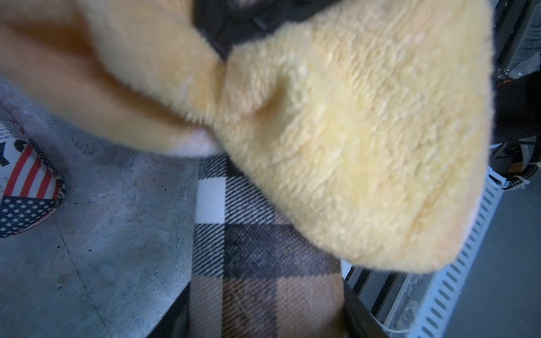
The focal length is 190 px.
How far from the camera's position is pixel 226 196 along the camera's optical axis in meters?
0.076

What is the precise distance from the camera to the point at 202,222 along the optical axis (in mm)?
80

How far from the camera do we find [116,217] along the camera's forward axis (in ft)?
0.588

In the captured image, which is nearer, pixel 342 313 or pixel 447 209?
pixel 447 209

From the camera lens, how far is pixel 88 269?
0.563ft

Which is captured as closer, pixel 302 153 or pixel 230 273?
pixel 302 153

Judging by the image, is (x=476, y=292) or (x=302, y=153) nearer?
(x=302, y=153)

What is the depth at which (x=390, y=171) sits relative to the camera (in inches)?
2.16

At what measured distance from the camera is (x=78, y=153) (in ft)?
0.592

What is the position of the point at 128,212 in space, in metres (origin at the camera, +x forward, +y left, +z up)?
(0.181, 0.132, -0.035)

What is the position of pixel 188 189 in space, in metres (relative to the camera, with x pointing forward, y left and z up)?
(0.187, 0.077, -0.016)

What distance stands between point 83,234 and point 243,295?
0.190 metres

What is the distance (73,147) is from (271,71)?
228 millimetres

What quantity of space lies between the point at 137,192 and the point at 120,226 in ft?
0.108

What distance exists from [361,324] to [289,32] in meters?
0.091

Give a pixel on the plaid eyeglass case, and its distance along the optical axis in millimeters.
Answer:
[257,249], 73 millimeters

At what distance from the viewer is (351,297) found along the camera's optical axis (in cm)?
7.9

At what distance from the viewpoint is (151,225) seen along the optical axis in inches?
7.10
